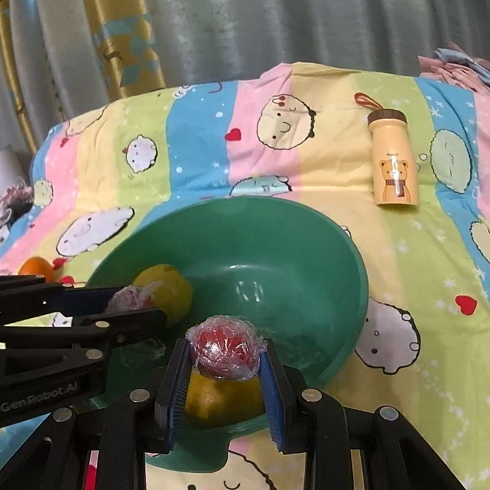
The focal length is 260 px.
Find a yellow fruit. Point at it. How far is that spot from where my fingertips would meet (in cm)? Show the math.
Where the fingertips would meet: pixel (226, 350), depth ≈ 12.9 cm
Yellow fruit: pixel (172, 295), depth ≈ 21.7 cm
Forward = object depth - fingertip depth = 21.7 - 12.9 = 8.8 cm
Right of the fingertips ≈ -4.4 cm
Down from the fingertips ≈ -2.2 cm
Straight-line distance = √(forward² + right² + down²) = √(8.8² + (-4.4)² + (-2.2)²) = 10.1 cm
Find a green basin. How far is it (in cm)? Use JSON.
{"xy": [274, 263], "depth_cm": 24.9}
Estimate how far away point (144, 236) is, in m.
0.24
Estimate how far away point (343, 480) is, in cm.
4.2
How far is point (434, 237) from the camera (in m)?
0.26
